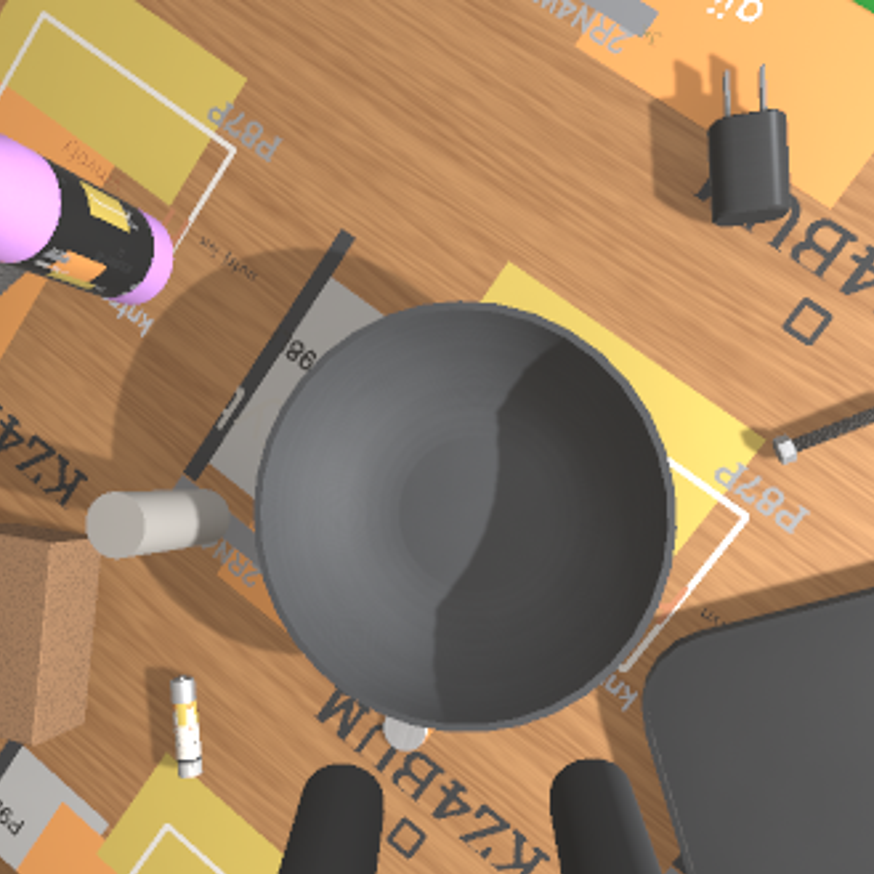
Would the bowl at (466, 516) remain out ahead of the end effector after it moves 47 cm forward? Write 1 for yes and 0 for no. 0
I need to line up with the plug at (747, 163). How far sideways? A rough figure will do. Close to 10 cm right.
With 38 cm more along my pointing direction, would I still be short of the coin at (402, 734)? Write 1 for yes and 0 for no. 0
